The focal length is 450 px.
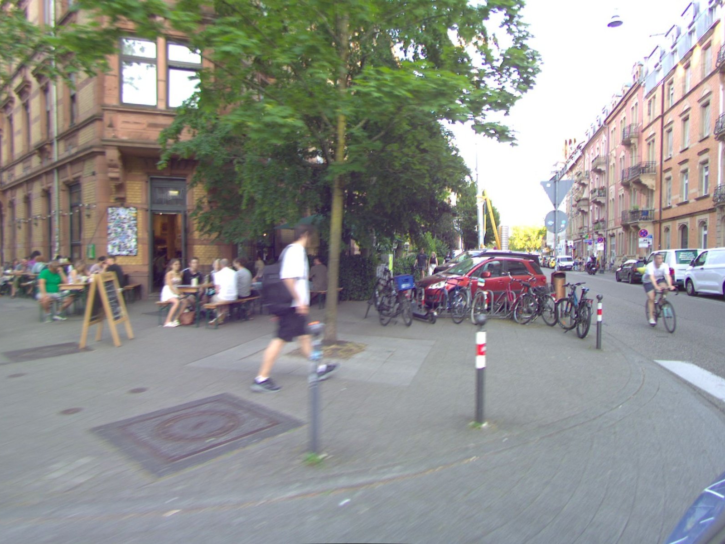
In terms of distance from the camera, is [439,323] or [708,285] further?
[708,285]

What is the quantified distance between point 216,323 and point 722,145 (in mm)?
28780

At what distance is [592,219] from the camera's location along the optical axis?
190 feet

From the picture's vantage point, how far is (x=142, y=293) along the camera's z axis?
1353cm

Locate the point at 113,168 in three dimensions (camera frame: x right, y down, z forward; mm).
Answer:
(-7003, -2804, 12561)

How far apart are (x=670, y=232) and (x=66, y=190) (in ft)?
121

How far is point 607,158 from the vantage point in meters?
49.6

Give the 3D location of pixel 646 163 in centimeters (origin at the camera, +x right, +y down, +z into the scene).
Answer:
(2221, -813, 3529)

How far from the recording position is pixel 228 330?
27.2ft

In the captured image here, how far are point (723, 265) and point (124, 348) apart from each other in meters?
19.6

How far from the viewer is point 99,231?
1331cm

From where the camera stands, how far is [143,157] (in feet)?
44.4

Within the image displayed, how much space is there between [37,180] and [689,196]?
36.4m

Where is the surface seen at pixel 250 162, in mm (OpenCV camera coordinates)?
(-2348, -2206, 9374)

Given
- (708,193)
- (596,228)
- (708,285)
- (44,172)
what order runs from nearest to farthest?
1. (44,172)
2. (708,285)
3. (708,193)
4. (596,228)

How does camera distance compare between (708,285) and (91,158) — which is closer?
(91,158)

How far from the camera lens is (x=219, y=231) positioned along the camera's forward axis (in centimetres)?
1185

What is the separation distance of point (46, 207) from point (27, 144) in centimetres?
383

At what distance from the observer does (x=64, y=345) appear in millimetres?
7003

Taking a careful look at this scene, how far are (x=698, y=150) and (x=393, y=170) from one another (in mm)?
27885

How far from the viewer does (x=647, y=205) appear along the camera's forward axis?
34566mm

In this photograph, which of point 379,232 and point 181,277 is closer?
point 181,277

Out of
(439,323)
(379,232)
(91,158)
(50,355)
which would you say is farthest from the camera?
(91,158)
